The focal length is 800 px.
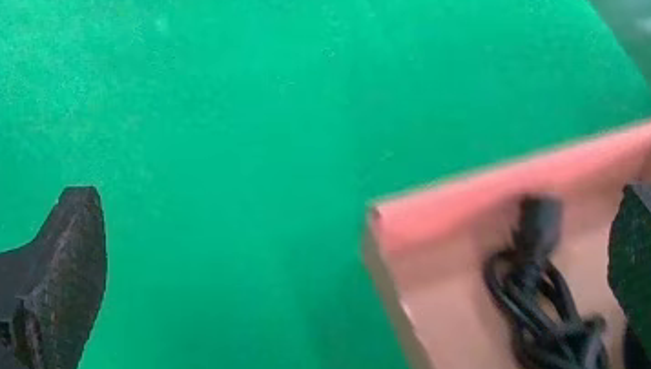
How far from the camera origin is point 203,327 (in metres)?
0.42

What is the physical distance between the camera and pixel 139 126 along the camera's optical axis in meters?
0.50

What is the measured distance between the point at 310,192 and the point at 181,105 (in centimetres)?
10.6

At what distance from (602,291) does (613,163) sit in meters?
0.07

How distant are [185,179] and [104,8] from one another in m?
0.16

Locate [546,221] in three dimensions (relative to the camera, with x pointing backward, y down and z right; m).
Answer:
(-0.417, 0.019, 0.115)

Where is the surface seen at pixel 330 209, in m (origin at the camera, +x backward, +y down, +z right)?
(-0.466, 0.014, 0.003)

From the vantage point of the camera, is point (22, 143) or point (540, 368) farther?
point (22, 143)

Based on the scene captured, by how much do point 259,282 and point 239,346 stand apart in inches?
1.52

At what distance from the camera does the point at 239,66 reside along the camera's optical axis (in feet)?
1.74

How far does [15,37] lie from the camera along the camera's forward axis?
537 mm

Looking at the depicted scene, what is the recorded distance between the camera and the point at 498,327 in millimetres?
412

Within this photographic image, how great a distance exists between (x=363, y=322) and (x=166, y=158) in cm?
15.7

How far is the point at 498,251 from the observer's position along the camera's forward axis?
1.411 feet

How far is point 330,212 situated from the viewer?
465 millimetres

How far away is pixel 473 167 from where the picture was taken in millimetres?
487

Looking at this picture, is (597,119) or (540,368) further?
(597,119)

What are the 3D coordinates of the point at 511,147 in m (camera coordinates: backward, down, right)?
(-0.497, -0.023, 0.115)

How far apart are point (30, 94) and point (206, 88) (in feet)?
0.37

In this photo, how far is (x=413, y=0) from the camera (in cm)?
57.2
